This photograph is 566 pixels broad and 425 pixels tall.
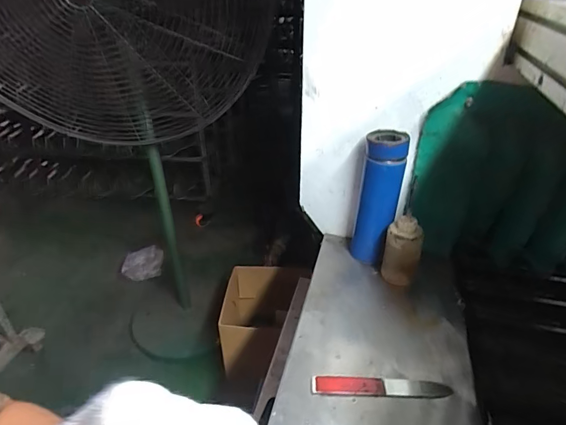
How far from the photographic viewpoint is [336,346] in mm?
522

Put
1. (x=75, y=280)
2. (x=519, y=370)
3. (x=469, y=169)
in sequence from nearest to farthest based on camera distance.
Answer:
(x=519, y=370)
(x=469, y=169)
(x=75, y=280)

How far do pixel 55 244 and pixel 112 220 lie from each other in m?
0.299

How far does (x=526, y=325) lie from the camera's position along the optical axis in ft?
1.975

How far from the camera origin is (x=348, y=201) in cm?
69.5

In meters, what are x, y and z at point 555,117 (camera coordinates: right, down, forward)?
(0.372, -0.130, 0.529)

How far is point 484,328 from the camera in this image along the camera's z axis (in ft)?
1.939

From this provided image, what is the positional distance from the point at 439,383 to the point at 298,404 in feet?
0.571

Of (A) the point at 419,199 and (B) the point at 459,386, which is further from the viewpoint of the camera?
(A) the point at 419,199

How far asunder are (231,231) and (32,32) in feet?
3.857

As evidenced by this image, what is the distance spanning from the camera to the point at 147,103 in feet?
3.614

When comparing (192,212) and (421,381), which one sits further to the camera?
(192,212)

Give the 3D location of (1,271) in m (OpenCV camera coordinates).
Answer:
(-1.387, 0.292, 1.883)

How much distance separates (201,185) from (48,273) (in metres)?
0.872

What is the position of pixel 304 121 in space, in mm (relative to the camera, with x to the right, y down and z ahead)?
(37, -156, 657)

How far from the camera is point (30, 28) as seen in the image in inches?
58.48

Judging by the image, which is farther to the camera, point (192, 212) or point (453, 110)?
point (192, 212)

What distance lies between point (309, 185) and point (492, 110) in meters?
0.310

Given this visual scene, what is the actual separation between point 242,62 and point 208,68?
9.3cm

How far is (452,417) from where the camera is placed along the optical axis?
0.434 metres

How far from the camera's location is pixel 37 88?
1614mm

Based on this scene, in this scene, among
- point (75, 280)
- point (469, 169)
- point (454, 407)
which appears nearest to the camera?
point (454, 407)

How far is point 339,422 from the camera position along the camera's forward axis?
0.433m
